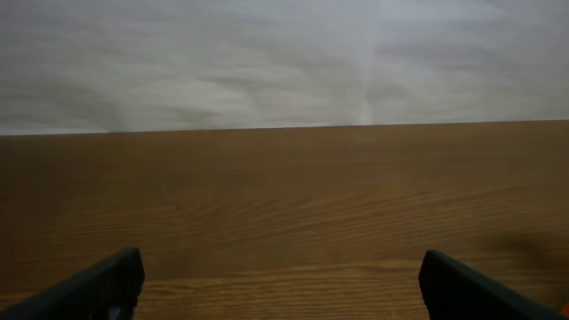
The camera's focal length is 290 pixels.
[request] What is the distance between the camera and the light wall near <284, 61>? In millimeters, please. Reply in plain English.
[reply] The depth of the light wall near <284, 61> is 579 mm.
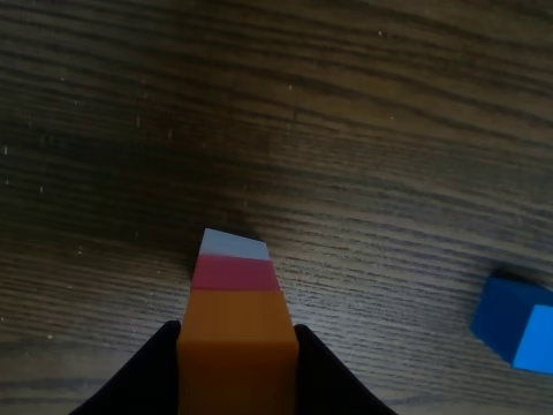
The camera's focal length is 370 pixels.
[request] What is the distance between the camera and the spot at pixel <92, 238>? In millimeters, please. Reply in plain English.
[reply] The depth of the spot at pixel <92, 238> is 147 mm.
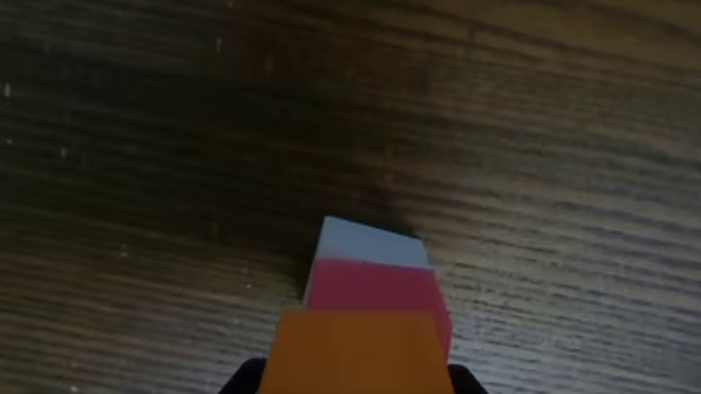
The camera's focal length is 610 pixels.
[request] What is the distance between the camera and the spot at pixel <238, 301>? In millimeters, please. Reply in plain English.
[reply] The depth of the spot at pixel <238, 301> is 161 mm.
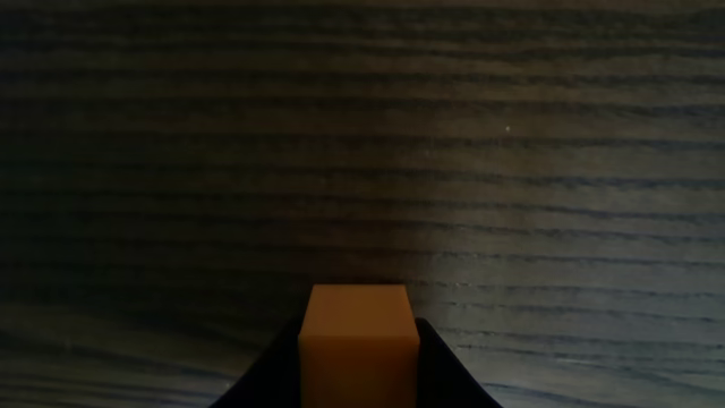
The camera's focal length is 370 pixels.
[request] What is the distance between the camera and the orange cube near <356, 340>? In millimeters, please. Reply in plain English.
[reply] The depth of the orange cube near <356, 340> is 78 mm.
